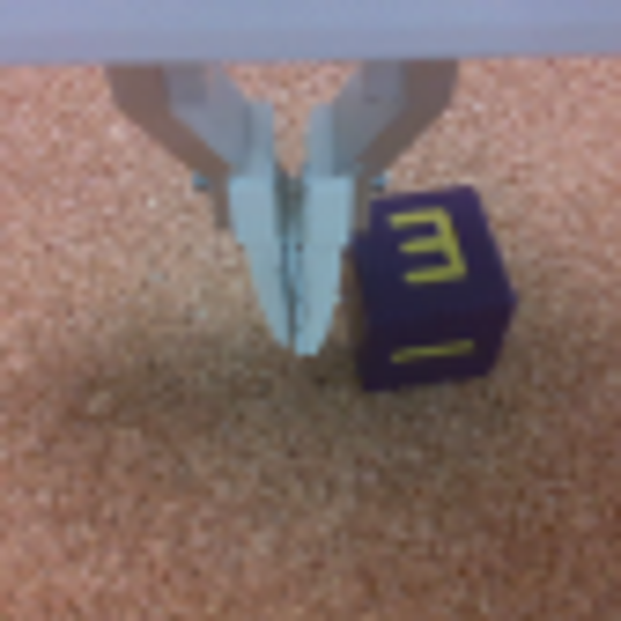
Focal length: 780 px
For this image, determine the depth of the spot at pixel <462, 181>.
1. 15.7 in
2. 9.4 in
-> 2. 9.4 in
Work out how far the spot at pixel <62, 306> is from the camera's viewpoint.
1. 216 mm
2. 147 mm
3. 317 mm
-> 1. 216 mm
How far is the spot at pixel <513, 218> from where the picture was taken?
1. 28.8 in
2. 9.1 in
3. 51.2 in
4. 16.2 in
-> 2. 9.1 in
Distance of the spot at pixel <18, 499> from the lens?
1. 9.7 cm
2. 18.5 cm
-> 2. 18.5 cm
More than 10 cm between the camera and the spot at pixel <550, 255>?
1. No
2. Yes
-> 2. Yes
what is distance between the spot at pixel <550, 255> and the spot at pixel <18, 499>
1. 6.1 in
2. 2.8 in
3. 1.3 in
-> 1. 6.1 in
